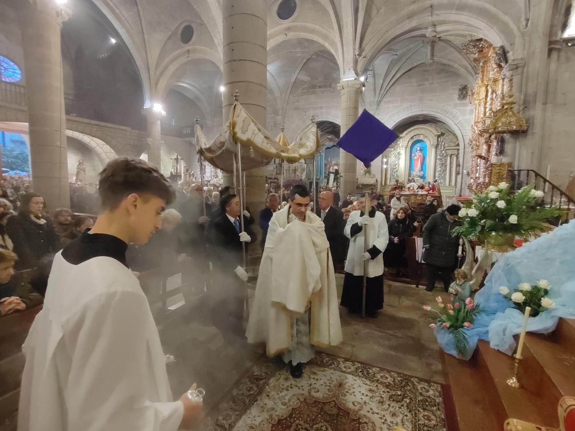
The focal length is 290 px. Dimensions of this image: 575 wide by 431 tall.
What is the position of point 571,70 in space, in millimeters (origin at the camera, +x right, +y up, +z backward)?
(8019, 4084, -8159)

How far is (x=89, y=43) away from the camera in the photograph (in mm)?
15083

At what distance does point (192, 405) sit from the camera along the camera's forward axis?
109 centimetres

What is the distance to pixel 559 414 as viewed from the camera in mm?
1676

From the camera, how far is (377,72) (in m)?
16.0

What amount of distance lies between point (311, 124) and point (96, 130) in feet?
50.5

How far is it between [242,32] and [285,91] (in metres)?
14.2

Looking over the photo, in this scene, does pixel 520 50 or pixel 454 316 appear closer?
pixel 454 316

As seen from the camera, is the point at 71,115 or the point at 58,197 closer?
the point at 58,197

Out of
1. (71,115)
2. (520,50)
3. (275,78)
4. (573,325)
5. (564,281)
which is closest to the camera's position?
(573,325)

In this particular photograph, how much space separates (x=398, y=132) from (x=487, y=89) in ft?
23.2

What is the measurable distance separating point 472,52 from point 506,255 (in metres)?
11.9

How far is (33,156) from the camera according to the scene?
18.4 ft

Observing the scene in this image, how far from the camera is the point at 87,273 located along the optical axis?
90cm

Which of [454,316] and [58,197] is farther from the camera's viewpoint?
[58,197]

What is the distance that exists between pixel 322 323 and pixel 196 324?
1.83 meters

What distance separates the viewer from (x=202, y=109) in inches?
834

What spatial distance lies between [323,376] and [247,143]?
264cm

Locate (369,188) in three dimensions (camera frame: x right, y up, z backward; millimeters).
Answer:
(4719, 1539, -16547)

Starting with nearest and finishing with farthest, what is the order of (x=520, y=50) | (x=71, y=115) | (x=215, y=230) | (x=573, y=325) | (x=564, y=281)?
1. (x=573, y=325)
2. (x=564, y=281)
3. (x=215, y=230)
4. (x=520, y=50)
5. (x=71, y=115)

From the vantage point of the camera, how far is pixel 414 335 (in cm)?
379

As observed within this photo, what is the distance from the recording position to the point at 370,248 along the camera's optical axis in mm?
4146

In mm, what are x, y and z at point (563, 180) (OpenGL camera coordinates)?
(8074, 1006, -8369)
